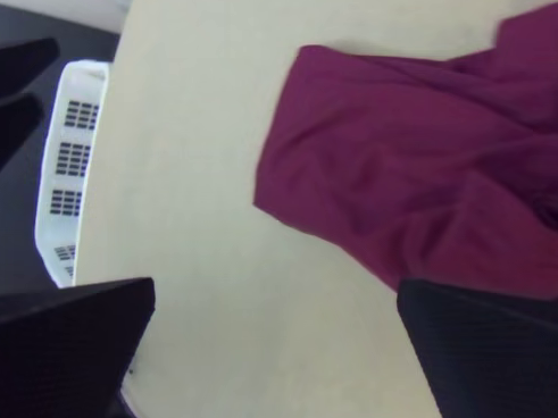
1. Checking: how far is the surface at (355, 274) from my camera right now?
Roughly 0.308 metres
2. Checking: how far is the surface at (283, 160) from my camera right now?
Roughly 0.324 metres
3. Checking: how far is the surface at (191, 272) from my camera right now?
Roughly 0.460 metres
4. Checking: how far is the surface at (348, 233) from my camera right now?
Roughly 0.278 metres
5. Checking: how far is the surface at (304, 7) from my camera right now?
Roughly 0.351 metres
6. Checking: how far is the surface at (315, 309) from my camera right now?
Roughly 0.333 metres
